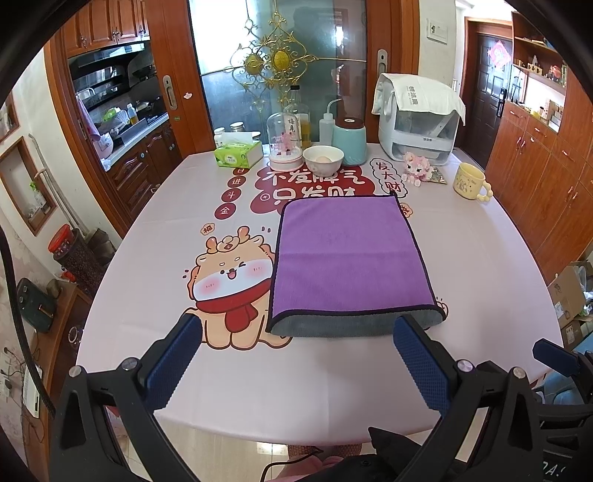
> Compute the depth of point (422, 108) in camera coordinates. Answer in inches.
approx. 19.2 in
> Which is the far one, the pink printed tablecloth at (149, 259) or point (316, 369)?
the pink printed tablecloth at (149, 259)
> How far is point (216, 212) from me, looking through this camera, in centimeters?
approx. 54.9 cm
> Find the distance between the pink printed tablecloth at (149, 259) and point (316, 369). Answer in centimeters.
approx. 43.6 cm
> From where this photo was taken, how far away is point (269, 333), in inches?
approx. 13.4 in
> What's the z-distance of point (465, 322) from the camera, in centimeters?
approx. 31.1 cm
